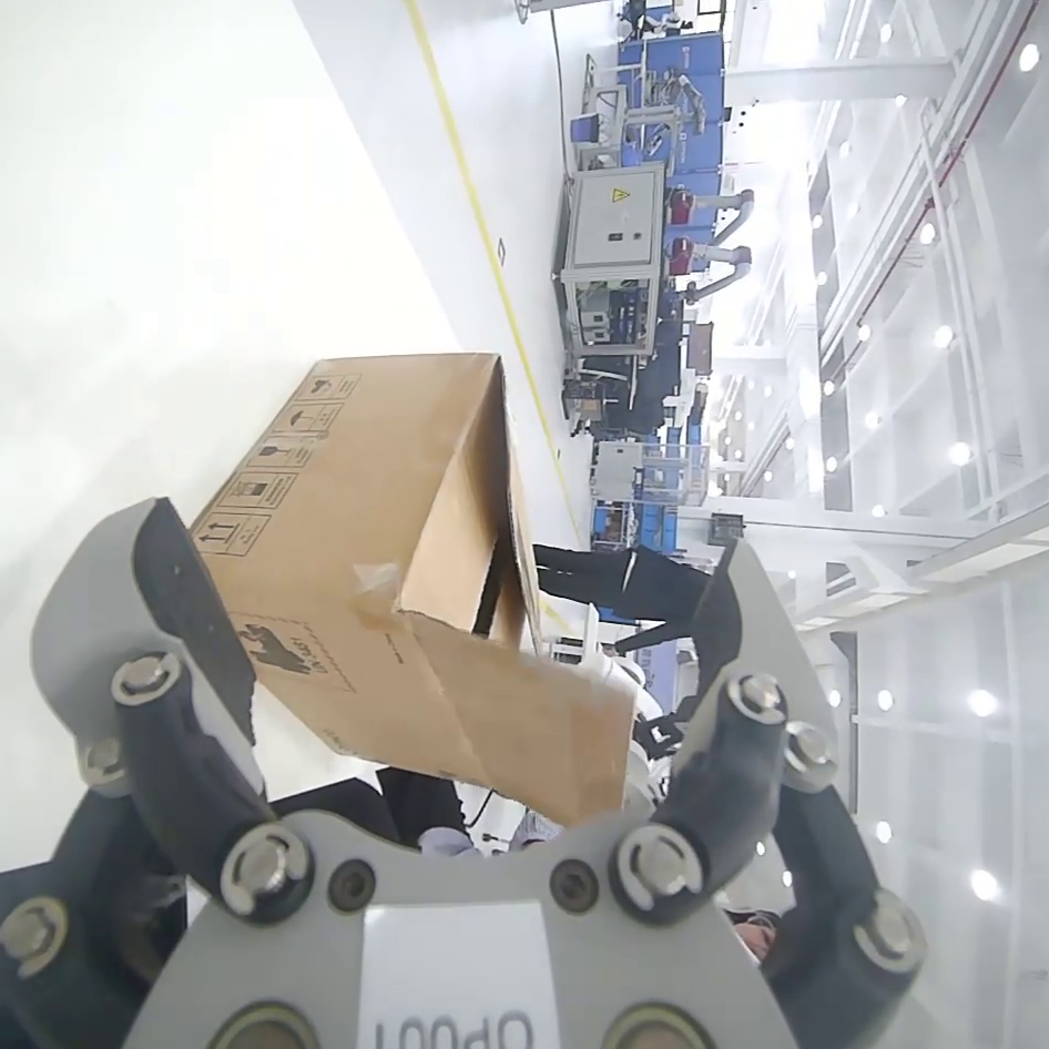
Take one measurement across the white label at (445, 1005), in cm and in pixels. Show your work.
Actual size ≈ 2.0 cm
Opposite edges: (360, 1005), (556, 1005)
Apparent size = 556 − 360 = 196 px
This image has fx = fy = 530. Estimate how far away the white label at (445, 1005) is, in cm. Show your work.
Distance = focal length × actual size ÷ apparent size = 530 × 2.0 ÷ 196 = 5.4 cm
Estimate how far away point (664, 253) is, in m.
4.468
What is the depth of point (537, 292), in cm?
406.8
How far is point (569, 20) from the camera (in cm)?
406.4
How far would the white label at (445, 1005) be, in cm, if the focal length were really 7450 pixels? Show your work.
Distance = focal length × actual size ÷ apparent size = 7450 × 2.0 ÷ 196 = 76.0 cm
